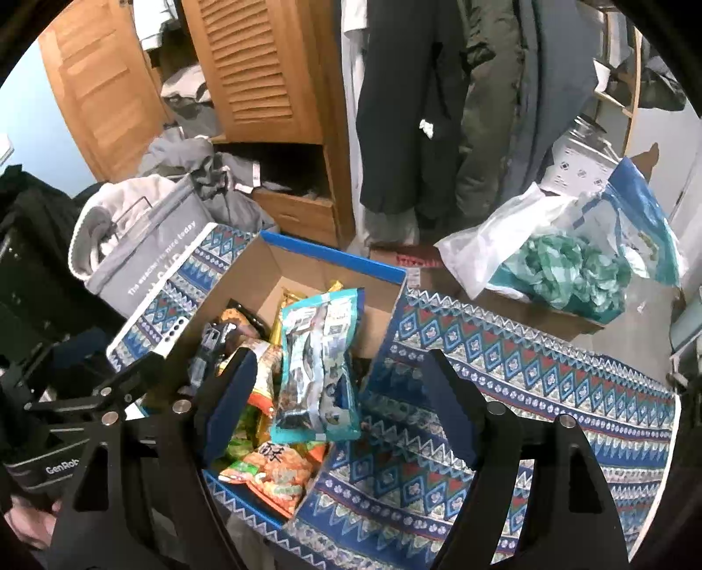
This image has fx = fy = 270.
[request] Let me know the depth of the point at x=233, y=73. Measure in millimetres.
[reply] 534 millimetres or so.
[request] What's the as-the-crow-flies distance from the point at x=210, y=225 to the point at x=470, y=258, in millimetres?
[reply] About 568 millimetres apart.
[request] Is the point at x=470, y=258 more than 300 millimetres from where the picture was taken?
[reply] Yes.
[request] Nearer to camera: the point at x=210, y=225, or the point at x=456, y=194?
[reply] The point at x=456, y=194, by the look of it.
